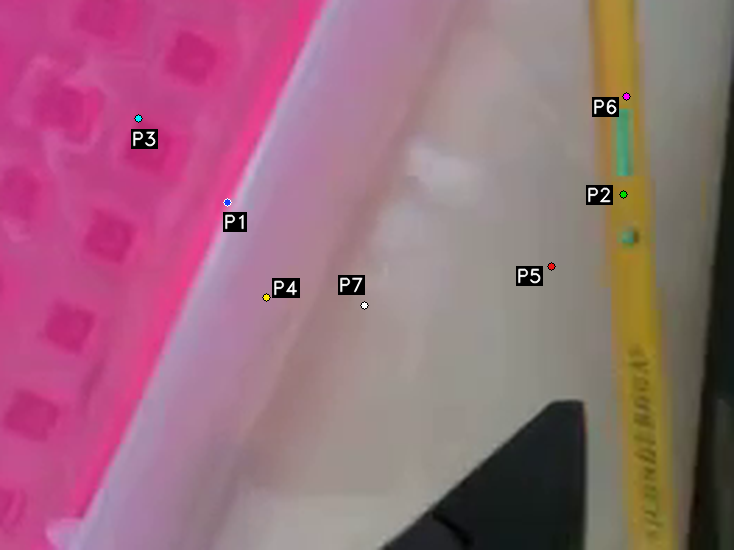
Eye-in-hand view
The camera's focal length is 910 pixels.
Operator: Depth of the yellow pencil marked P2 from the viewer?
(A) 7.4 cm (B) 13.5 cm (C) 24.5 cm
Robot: (B) 13.5 cm
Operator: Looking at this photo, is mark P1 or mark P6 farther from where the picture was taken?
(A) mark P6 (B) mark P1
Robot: (B) mark P1
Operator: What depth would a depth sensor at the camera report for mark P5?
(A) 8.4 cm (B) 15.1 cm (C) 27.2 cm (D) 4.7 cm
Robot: (B) 15.1 cm
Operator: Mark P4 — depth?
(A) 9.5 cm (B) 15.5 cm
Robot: (B) 15.5 cm
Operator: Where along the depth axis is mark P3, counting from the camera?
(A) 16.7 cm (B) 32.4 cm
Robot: (A) 16.7 cm
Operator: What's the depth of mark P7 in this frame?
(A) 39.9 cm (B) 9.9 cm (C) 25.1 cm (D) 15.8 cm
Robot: (D) 15.8 cm
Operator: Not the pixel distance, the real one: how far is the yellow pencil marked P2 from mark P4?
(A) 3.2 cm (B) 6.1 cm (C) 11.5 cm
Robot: (B) 6.1 cm
